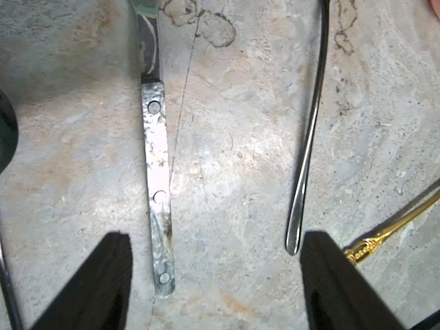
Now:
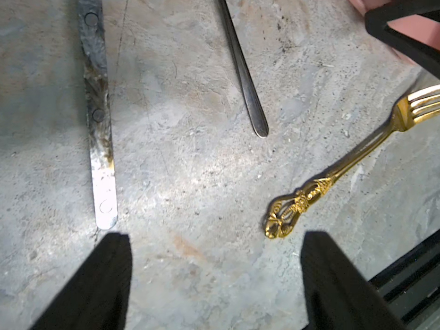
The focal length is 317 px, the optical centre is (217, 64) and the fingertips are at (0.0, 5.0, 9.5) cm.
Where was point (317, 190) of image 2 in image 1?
[365, 249]
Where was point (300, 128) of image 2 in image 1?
[353, 189]
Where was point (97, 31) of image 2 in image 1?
[159, 118]
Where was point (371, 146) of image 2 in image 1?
[425, 203]
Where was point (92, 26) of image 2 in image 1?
[155, 113]
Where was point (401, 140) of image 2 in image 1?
out of view
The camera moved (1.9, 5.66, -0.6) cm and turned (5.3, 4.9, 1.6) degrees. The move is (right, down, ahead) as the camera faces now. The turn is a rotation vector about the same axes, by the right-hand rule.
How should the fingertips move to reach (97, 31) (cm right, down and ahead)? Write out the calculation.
Match in image 1: (159, 118)
Lens distortion: small
Corrected for the turn = (159, 118) rotated by (-5.3, -4.9, -1.6) degrees = (131, 152)
Parallax in y = 152 - 31 = 121 px
Pixels from centre = 152 - 64 = 88 px
Depth = (focal length × move down - pixels from centre × move ahead) / parallax = (317 × 5.66 - 88 × (-0.6)) / 121 = (1794.22 - (-52.8)) / 121 = 1847.02 / 121 = 15.3 cm
Right of the camera = (x - centre x) × depth / focal length = (97 - 217) × 15.3 / 317 = -5.8 cm
Down from the camera = (y - centre y) × depth / focal length = (31 - 64) × 15.3 / 317 = -1.6 cm
Offset = (right, down, depth) - fingertips = (-5.8, -1.6, 15.3) - (0.0, 5.0, 9.5) = (-5.8, -6.6, 5.8) cm
Would the fingertips close on that exact spot? no
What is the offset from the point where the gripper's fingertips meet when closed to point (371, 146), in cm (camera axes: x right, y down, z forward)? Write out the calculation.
Match in image 1: (425, 203)
Lens distortion: small
Corrected for the turn = (425, 203) rotated by (-5.3, -4.9, -1.6) degrees = (400, 226)
Parallax in y = 226 - 146 = 80 px
Pixels from centre = 226 - 64 = 162 px
Depth = (focal length × move down - pixels from centre × move ahead) / parallax = (317 × 5.66 - 162 × (-0.6)) / 80 = (1794.22 - (-97.2)) / 80 = 1891.42 / 80 = 23.6 cm
Right of the camera ≈ 11.4 cm
Down from the camera ≈ 5.7 cm
Offset = (right, down, depth) - fingertips = (11.4, 5.7, 23.6) - (0.0, 5.0, 9.5) = (11.4, 0.7, 14.1) cm
Would the fingertips close on that exact spot? no
